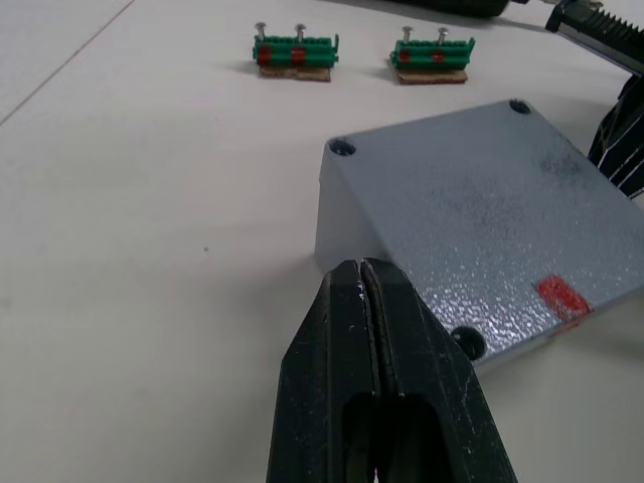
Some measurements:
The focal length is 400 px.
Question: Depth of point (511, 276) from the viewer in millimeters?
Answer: 99 mm

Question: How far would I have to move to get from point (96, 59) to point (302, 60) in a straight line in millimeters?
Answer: 122 mm

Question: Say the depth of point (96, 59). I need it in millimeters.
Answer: 230 mm

